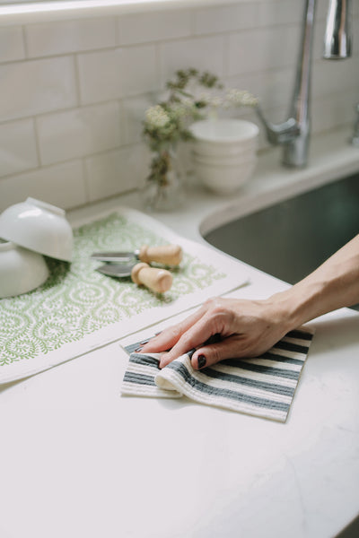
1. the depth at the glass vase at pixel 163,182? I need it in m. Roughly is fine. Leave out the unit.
1.4
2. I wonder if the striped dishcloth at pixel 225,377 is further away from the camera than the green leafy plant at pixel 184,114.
no
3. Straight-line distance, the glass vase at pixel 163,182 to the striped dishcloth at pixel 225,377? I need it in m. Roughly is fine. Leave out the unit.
0.5
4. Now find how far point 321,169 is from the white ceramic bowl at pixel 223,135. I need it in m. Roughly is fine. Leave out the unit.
0.2
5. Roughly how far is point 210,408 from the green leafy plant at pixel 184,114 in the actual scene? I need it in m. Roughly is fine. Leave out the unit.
0.5
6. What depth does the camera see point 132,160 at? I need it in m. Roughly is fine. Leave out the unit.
1.5
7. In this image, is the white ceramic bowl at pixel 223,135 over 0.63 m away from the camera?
yes
